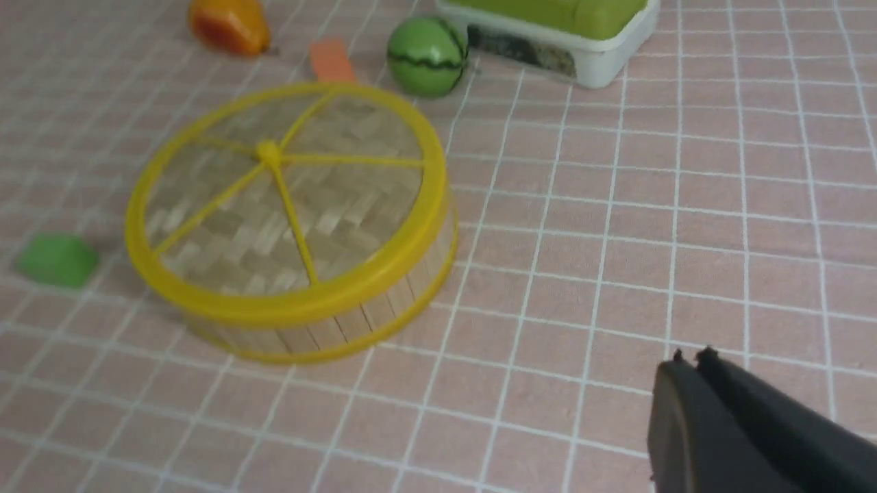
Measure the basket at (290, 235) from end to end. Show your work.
Physical span ≈ 21.5 cm
Opposite edges: (132, 260), (450, 192)
Span in pixels = √((450 − 132)² + (260 − 192)²) = 325 px
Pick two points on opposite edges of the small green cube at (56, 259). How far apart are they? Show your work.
Physical span ≈ 4.3 cm
Opposite edges: (52, 285), (62, 234)
Span in pixels = √((62 − 52)² + (285 − 234)²) = 52 px
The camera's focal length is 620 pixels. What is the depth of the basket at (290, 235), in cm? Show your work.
Distance = focal length × physical span ÷ span in pixels = 620 × 21.5 ÷ 325 = 41.0 cm
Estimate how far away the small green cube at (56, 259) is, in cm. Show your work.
Distance = focal length × physical span ÷ span in pixels = 620 × 4.3 ÷ 52 = 51.3 cm
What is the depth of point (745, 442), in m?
0.08
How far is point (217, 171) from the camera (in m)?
0.43
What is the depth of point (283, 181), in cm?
41.6
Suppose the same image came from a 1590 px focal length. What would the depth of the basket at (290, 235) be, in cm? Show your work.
Distance = focal length × physical span ÷ span in pixels = 1590 × 21.5 ÷ 325 = 105.2 cm
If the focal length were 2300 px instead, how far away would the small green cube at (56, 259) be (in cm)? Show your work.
Distance = focal length × physical span ÷ span in pixels = 2300 × 4.3 ÷ 52 = 190.2 cm
